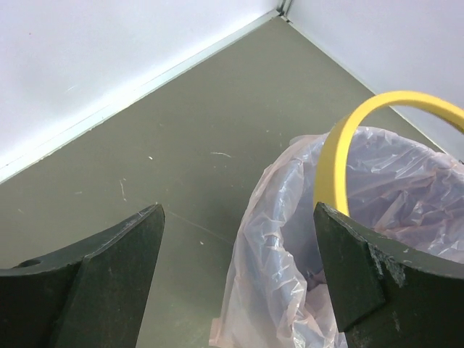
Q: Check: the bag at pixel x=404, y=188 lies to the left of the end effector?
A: No.
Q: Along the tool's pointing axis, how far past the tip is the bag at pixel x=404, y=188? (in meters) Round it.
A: 0.12
